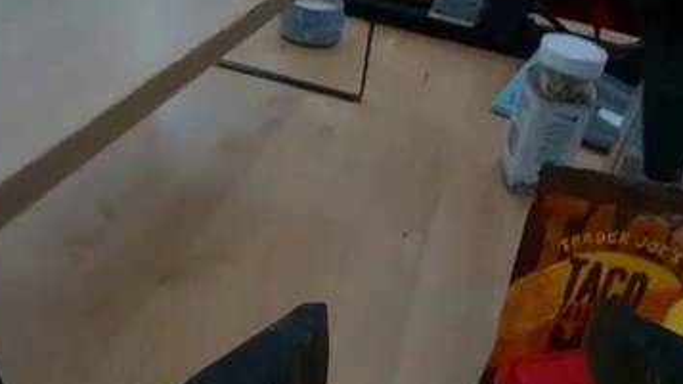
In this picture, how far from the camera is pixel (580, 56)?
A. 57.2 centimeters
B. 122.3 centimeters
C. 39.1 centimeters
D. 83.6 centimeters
C.
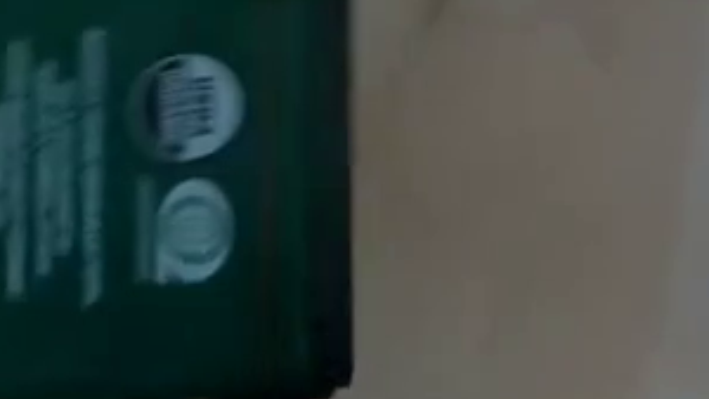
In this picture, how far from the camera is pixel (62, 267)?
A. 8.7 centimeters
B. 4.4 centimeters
A.
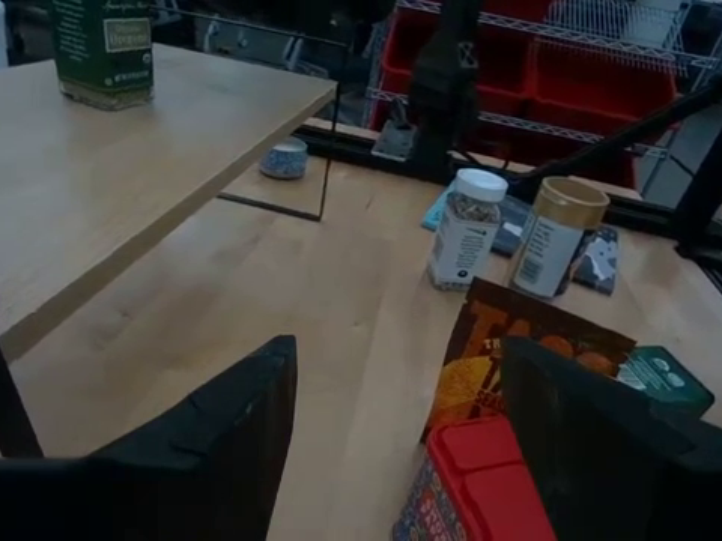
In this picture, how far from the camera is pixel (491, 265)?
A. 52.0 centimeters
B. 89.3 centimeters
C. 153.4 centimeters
A.
